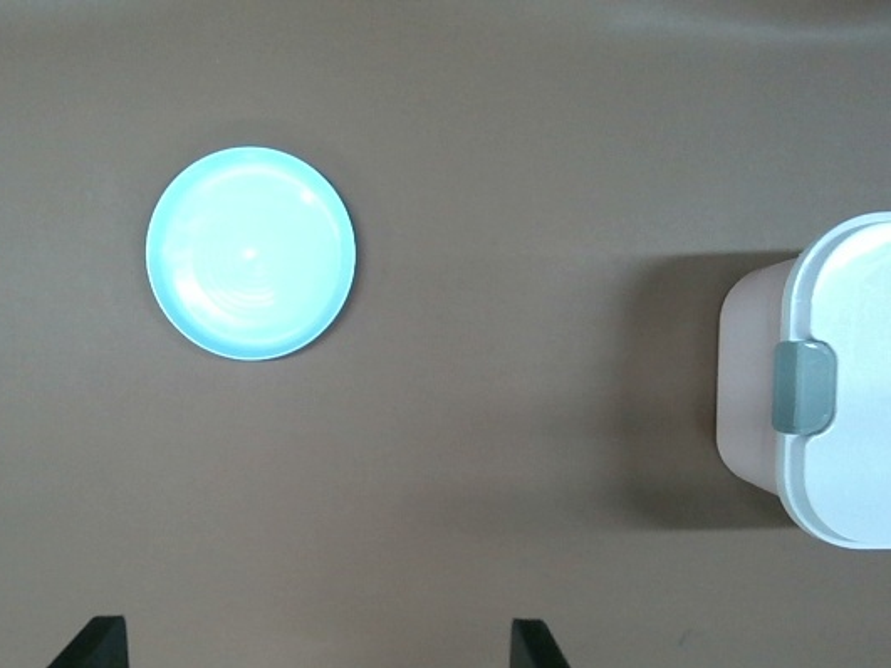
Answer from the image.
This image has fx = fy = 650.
I need the width of the light blue plate. The light blue plate: about 7.3 inches.
From this vantage point, how far off is the light blue plate? About 23.1 inches from the camera.
